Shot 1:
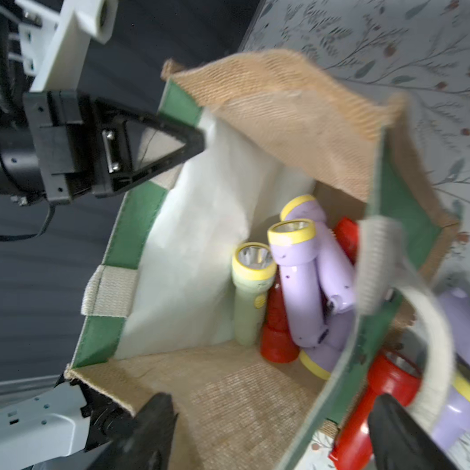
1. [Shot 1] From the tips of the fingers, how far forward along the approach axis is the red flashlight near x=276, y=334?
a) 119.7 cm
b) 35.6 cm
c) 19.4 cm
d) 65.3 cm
c
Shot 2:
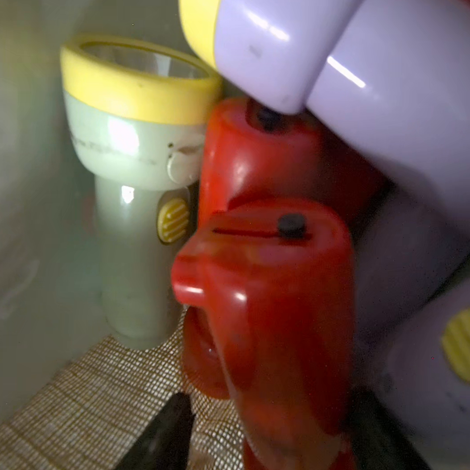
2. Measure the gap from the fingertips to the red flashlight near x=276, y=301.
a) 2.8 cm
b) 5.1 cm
b
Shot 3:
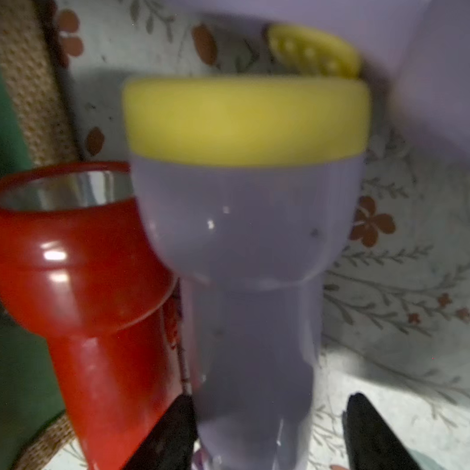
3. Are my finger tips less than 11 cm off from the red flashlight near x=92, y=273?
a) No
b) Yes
b
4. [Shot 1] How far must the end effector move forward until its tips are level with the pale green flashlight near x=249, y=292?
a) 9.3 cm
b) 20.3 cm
b
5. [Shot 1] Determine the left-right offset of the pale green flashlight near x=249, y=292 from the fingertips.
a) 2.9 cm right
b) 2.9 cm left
b
